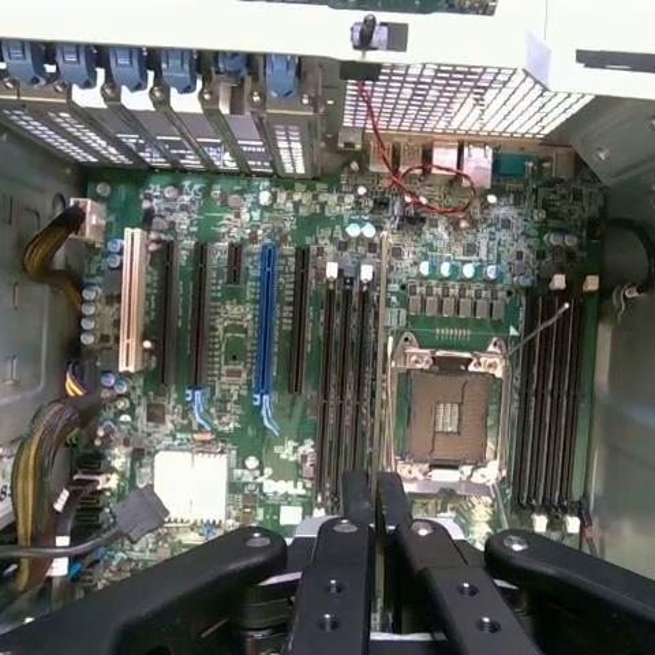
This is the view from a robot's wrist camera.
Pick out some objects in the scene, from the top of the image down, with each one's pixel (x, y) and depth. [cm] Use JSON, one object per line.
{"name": "blue plastic latch", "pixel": [25, 60], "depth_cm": 20.6}
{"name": "blue plastic latch", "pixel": [227, 63], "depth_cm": 21.2}
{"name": "blue plastic latch", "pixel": [77, 64], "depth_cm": 20.5}
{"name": "blue plastic latch", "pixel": [178, 67], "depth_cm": 20.5}
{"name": "blue plastic latch", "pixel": [128, 68], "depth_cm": 20.5}
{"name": "blue plastic latch", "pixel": [281, 71], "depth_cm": 20.7}
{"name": "black RAM slot", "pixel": [202, 251], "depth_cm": 32.1}
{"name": "black RAM slot", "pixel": [235, 251], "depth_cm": 32.2}
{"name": "blue PCIe slot", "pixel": [269, 253], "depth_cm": 32.4}
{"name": "yellow black cable bundle", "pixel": [38, 254], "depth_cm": 26.1}
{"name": "black RAM slot", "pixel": [168, 272], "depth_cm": 32.1}
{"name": "white PCI slot", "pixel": [133, 306], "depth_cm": 31.6}
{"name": "black RAM slot", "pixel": [300, 307], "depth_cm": 32.7}
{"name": "black RAM slot", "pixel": [576, 336], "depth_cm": 33.3}
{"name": "green computer motherboard", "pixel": [254, 343], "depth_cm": 33.1}
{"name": "black RAM slot", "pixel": [362, 386], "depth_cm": 33.2}
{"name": "black RAM slot", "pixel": [343, 418], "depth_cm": 33.2}
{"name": "black RAM slot", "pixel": [324, 431], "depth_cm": 33.2}

